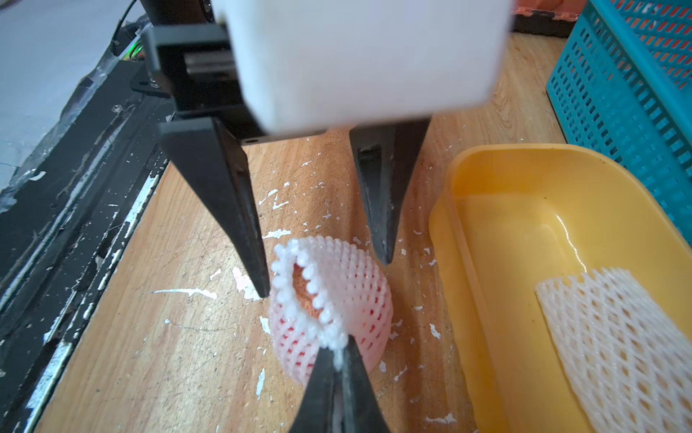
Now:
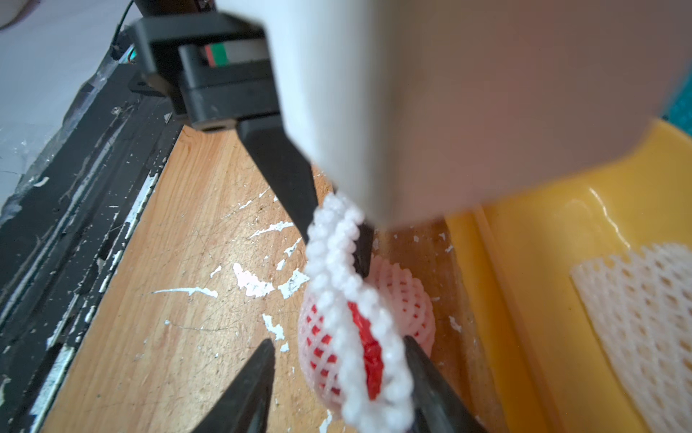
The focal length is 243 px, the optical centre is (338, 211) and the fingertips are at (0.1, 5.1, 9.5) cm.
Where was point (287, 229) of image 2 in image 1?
[284, 237]
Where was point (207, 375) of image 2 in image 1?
[205, 372]
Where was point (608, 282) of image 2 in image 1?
[565, 298]
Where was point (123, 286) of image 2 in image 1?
[123, 285]
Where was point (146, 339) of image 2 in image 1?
[146, 336]
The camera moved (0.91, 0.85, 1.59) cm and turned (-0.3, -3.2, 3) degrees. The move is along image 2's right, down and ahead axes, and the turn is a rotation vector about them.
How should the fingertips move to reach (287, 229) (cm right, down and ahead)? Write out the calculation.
In image 1: (284, 237)
Lens distortion: small, but non-square pixels can throw off triangulation
Depth by eye ≈ 21.1 cm
Right of the camera = (x - centre x) * depth / focal length = (287 - 338) * 21.1 / 243 = -4.4 cm
Down from the camera = (y - centre y) * depth / focal length = (229 - 211) * 21.1 / 243 = 1.6 cm
From the fingertips = (right, down, depth) - fingertips = (-4.4, 1.6, 21.1) - (0.1, 5.1, 9.5) = (-4.5, -3.5, 11.6) cm
Between the fingers? no
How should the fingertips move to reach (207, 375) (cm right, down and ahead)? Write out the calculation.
In image 1: (205, 372)
Lens distortion: small
With the camera's turn undone = (205, 372) rotated by (0.3, 3.2, -3) degrees = (231, 372)
Parallax in x = 231 - 207 = 24 px
Pixels from centre = 231 - 338 = -107 px
Depth = (focal length * move right - pixels from centre * move ahead) / parallax = (243 * 0.91 - (-107) * 1.59) / 24 = (221.13 - (-170.13)) / 24 = 391.26 / 24 = 16.3 cm
Right of the camera ≈ -8.8 cm
Down from the camera ≈ 10.3 cm
From the fingertips = (right, down, depth) - fingertips = (-8.8, 10.3, 16.3) - (0.1, 5.1, 9.5) = (-8.9, 5.2, 6.8) cm
Between the fingers? no
